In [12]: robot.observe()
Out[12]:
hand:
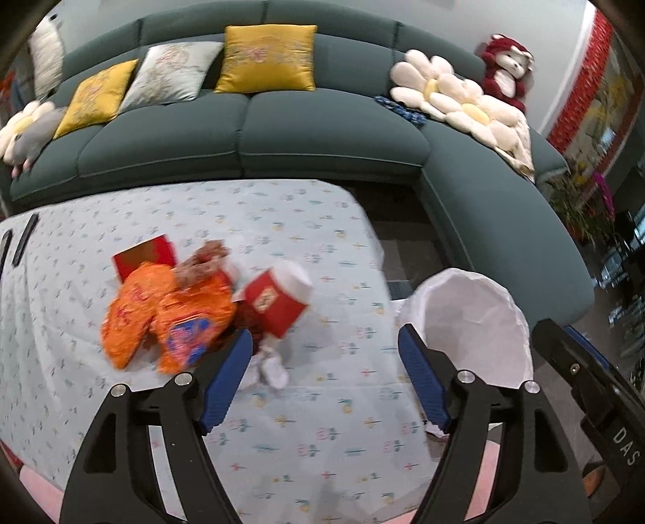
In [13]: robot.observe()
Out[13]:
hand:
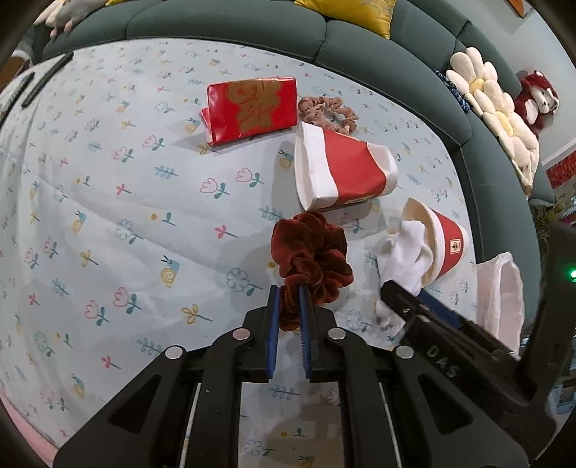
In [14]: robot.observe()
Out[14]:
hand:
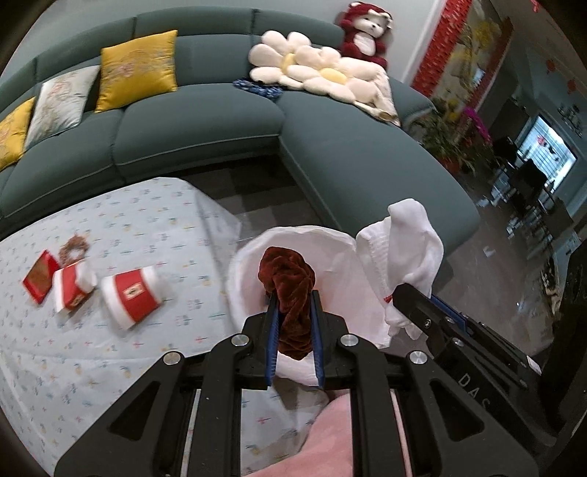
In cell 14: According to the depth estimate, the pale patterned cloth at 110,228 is 12.7 inches from the camera.
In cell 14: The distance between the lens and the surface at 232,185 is 42.4 inches.
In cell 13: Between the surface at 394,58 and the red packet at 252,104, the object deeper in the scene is the surface at 394,58.
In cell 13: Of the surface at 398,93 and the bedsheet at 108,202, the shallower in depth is the bedsheet at 108,202.
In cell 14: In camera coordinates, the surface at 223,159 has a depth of 34.6 inches.
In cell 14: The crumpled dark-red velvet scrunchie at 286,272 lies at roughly 4.6 inches from the camera.
